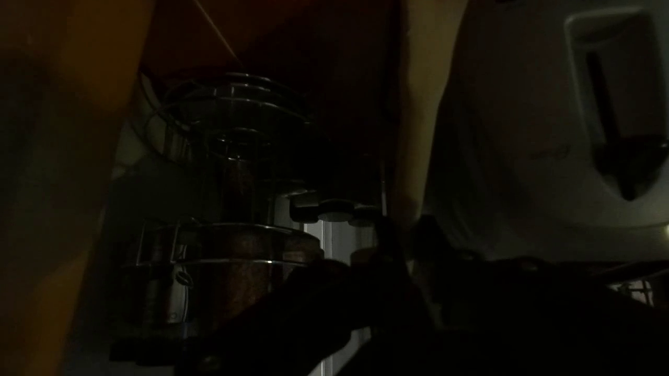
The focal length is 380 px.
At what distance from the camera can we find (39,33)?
0.143 metres

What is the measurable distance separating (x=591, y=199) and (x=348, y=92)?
21.9 centimetres

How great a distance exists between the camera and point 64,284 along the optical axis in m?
0.150

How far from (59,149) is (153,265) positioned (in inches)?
4.48

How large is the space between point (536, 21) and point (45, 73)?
7.96 inches

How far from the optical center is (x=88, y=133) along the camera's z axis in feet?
0.535

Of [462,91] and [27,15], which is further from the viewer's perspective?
[462,91]

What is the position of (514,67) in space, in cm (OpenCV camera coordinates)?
(8.0, -5.6, 17.4)

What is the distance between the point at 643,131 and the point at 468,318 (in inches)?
4.49

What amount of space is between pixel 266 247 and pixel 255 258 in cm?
1.1

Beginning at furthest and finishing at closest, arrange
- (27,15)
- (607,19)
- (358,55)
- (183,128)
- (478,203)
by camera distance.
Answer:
(183,128)
(358,55)
(478,203)
(607,19)
(27,15)

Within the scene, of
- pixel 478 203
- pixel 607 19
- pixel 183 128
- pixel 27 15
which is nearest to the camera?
pixel 27 15

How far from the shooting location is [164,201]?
0.350 metres

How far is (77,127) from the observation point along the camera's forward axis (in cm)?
15.8

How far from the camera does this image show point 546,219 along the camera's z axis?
0.172 m

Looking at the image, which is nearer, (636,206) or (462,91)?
(636,206)

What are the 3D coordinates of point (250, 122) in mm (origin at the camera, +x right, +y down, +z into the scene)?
(-76, -59, 334)

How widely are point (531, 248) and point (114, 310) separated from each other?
279 mm

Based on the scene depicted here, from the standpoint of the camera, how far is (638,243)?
164mm

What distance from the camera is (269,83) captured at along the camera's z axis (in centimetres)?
31.6

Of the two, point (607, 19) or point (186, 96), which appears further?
point (186, 96)

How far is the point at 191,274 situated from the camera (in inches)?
9.55

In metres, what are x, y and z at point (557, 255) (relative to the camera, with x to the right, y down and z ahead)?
(0.103, 0.030, 0.180)
